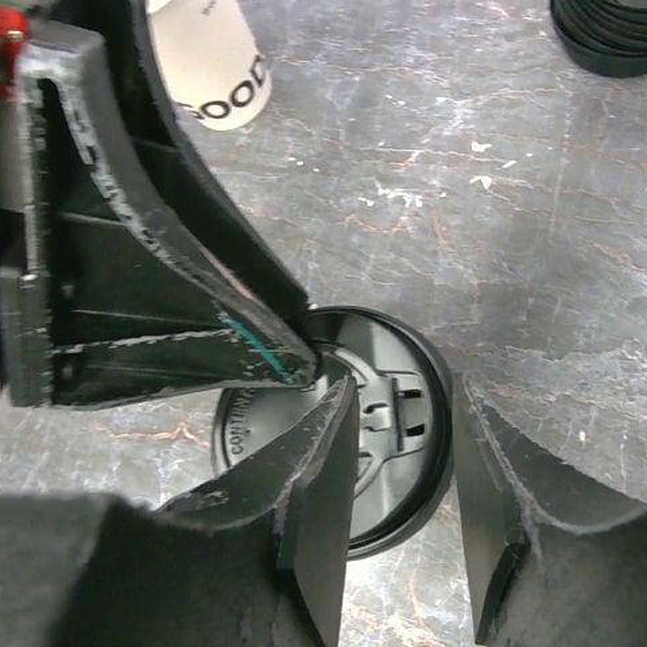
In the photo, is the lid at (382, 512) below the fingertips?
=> Yes
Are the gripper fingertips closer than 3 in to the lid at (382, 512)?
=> Yes
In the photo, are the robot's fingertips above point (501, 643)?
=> Yes
